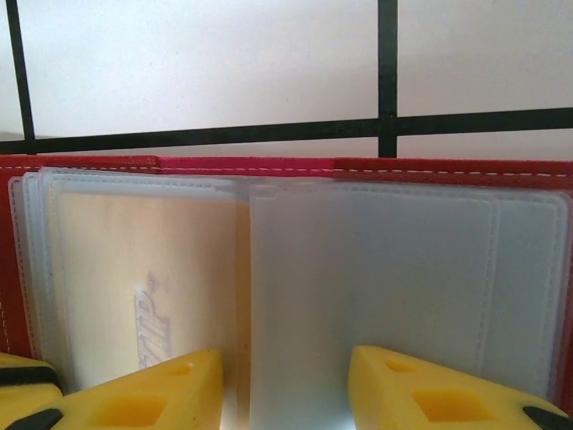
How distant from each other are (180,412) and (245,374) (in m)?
0.03

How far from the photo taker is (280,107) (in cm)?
9.2

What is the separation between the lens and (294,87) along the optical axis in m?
0.09

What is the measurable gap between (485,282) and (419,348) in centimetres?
1.9

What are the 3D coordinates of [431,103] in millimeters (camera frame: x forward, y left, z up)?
(83, -30, 23)

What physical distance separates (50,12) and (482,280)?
123mm

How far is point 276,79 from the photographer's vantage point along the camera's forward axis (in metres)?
0.09

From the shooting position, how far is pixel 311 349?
0.285 ft

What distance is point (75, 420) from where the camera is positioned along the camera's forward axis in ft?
0.20

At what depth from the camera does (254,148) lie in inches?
3.73

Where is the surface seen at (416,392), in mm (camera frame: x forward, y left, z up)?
(68, -23, -31)

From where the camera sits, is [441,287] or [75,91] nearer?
[441,287]

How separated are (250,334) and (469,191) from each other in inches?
2.18

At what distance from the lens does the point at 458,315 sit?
0.08m

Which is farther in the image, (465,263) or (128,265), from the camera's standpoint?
(128,265)

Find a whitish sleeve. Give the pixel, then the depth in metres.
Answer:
[363, 277], 0.082 metres

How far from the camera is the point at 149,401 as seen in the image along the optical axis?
0.07 m
